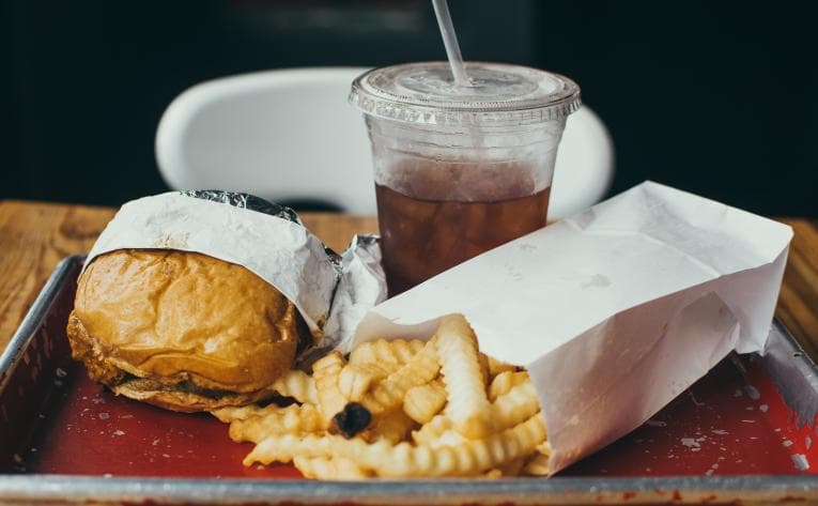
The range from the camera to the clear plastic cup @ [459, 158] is 58.2 centimeters.
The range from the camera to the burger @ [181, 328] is 51.3 centimeters.
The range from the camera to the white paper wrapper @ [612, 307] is 51.3 centimeters.
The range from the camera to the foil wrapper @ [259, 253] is 54.0 centimeters.
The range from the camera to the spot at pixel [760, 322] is 56.9 centimeters.
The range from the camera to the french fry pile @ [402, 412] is 50.7 centimeters.
